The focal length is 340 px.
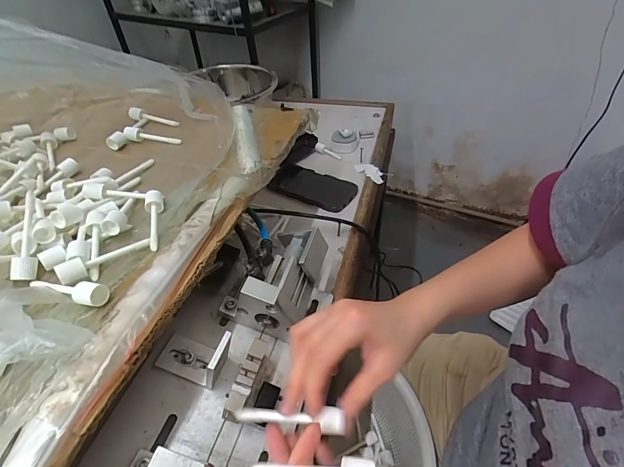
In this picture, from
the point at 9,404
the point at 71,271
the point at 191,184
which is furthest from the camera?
the point at 191,184

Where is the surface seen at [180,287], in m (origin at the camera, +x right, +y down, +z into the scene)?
(-0.116, 0.047, 0.299)

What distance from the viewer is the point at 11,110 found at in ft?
1.87

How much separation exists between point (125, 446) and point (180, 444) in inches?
1.73

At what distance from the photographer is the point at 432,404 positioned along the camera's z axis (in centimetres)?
48.7

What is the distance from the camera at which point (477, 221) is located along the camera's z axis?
1492 mm

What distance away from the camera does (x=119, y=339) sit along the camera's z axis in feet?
0.81

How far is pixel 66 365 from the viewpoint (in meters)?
0.24

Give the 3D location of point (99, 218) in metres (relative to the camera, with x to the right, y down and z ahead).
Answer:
(-0.221, -0.016, 0.351)

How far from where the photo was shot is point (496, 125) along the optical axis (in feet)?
4.01

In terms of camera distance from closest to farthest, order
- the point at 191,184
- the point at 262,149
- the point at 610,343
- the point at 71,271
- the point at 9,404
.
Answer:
the point at 610,343, the point at 9,404, the point at 71,271, the point at 191,184, the point at 262,149

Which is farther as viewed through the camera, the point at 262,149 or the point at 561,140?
the point at 561,140

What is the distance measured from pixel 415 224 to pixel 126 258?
4.811ft

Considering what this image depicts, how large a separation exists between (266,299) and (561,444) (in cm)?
24.0

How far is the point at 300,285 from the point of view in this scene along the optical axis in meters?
0.38

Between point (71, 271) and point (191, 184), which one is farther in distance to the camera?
point (191, 184)

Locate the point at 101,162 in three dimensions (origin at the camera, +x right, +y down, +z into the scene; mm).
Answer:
(-294, -99, 472)

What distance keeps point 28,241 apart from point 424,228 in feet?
4.99

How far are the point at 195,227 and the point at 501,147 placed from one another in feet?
4.26

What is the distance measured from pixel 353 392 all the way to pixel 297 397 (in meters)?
0.04

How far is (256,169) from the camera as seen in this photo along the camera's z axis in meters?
0.41

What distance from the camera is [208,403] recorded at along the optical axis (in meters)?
0.32

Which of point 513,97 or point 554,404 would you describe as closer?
point 554,404
